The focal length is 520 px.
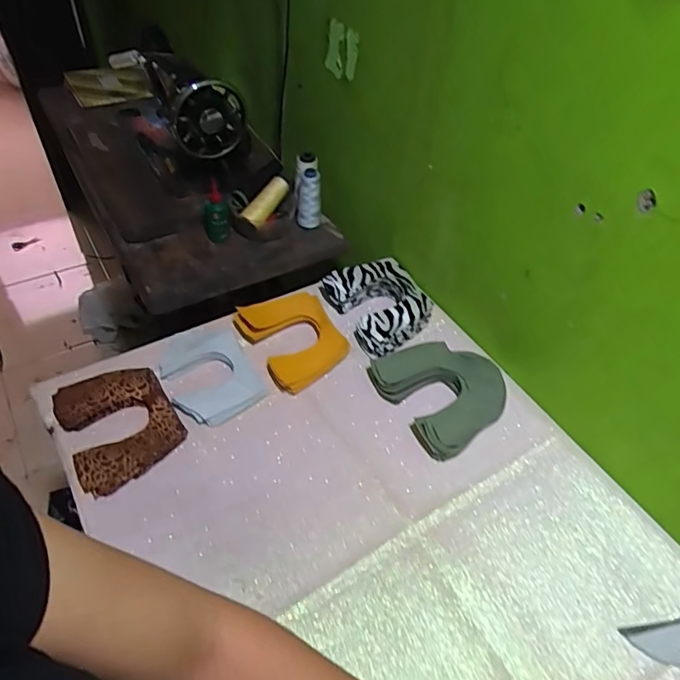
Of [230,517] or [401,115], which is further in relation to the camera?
[401,115]

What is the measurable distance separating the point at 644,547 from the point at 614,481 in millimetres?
83

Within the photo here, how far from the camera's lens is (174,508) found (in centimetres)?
64.0

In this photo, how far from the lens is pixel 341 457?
0.695m

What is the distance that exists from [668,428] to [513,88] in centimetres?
49.7

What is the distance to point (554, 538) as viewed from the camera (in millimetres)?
643

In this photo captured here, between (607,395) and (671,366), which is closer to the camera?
(671,366)

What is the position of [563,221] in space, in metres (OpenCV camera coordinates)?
(0.276, -0.146, 0.650)

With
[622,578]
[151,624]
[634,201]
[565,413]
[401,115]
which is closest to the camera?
[151,624]

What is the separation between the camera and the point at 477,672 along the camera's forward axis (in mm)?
542

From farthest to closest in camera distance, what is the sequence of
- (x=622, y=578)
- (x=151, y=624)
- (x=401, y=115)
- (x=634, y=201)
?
1. (x=401, y=115)
2. (x=622, y=578)
3. (x=634, y=201)
4. (x=151, y=624)

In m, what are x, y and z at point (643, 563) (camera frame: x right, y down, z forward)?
(0.363, 0.267, 0.628)

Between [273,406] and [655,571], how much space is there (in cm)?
51.4

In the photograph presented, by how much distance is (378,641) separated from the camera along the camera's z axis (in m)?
0.553

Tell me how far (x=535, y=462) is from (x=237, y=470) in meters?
0.398

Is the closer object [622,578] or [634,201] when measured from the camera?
[634,201]

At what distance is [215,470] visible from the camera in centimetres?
67.8

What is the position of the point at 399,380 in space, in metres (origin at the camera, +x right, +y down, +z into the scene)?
(0.087, 0.059, 0.768)

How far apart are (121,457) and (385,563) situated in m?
0.346

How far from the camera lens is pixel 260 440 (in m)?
0.704

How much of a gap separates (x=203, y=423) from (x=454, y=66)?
2.060 ft

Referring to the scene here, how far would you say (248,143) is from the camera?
3.412 ft

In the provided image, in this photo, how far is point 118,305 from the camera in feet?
5.477
